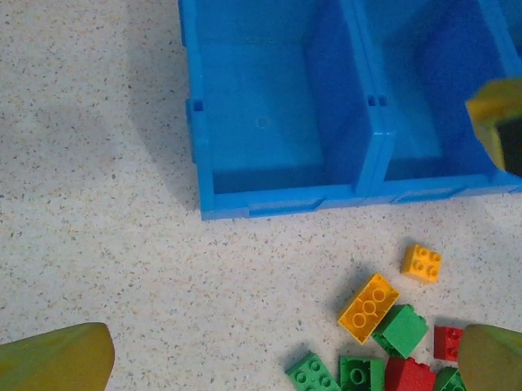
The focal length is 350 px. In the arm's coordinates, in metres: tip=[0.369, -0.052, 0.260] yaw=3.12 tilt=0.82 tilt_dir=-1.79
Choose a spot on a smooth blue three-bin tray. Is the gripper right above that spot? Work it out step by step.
Smooth blue three-bin tray: at (326, 103)
Where the gripper would land: (229, 334)
Error right in the image ≈ 0.088 m
Error up in the image ≈ 0.235 m
Image right, in the arm's axes = (cos(yaw), sin(yaw)) = (cos(3.12), sin(3.12)) = (-1.000, 0.022)
Image up, in the arm's axes = (-sin(yaw), cos(yaw)) = (-0.022, -1.000)
Move = error right × image right + error up × image up = 0.088 × (-1.000, 0.022) + 0.235 × (-0.022, -1.000) = (-0.093, -0.233) m
Goal = tip + move = (0.369, -0.052) + (-0.093, -0.233) = (0.276, -0.285) m
Length of the move = √((-0.093)² + (-0.233)²) = 0.251 m
Lined up (within 0.02 m)? 0.251 ≥ 0.02, so no
